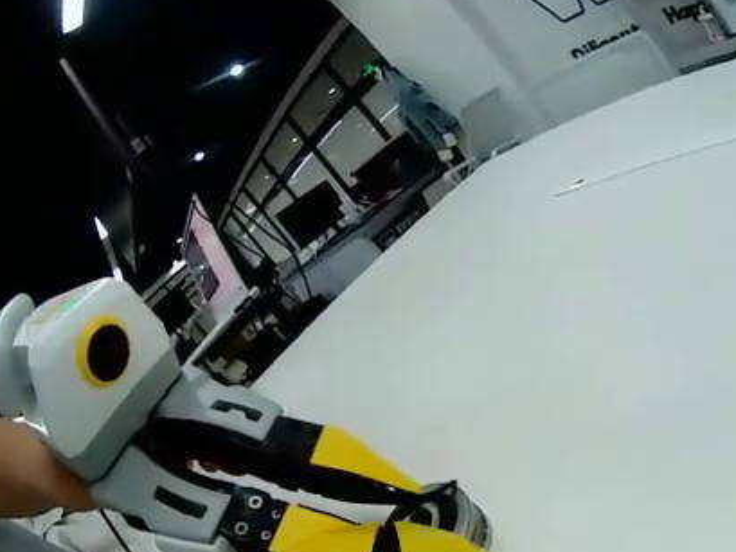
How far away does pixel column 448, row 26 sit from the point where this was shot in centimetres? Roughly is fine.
202
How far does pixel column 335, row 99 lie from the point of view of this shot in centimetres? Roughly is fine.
359
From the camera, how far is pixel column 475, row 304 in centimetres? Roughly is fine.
31
